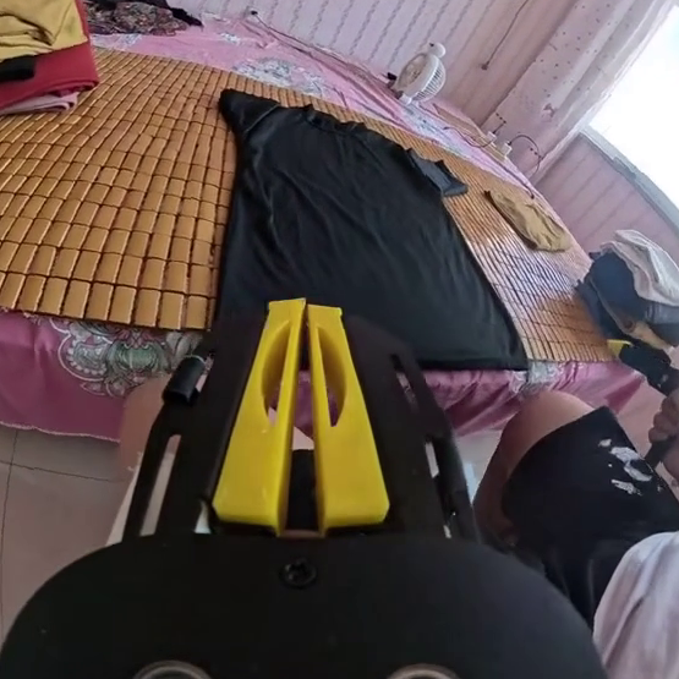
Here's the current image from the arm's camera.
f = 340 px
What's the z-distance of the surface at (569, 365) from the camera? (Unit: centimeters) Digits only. 75.0
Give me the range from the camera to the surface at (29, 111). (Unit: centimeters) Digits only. 41.2
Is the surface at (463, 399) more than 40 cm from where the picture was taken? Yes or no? yes
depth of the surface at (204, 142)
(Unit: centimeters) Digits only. 58.0
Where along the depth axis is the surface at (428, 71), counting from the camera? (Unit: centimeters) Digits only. 135.5
